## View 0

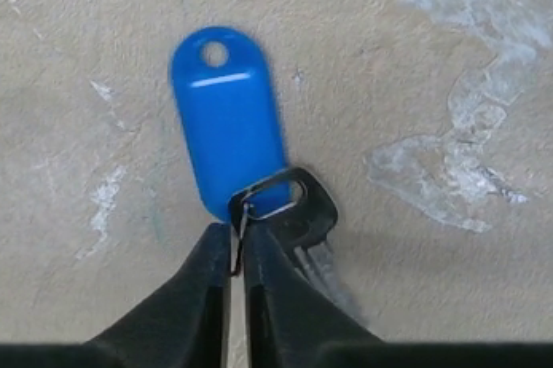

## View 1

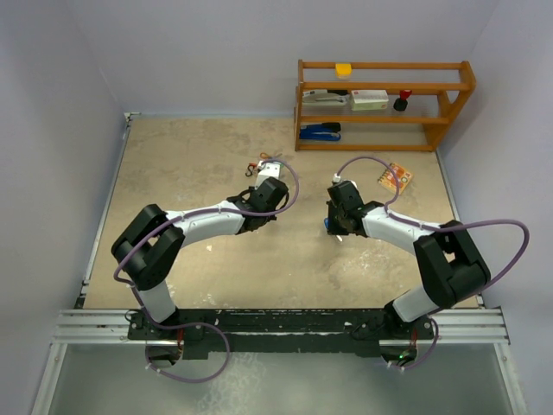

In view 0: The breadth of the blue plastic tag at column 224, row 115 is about 0.022 m.
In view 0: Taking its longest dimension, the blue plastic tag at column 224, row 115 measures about 0.037 m.
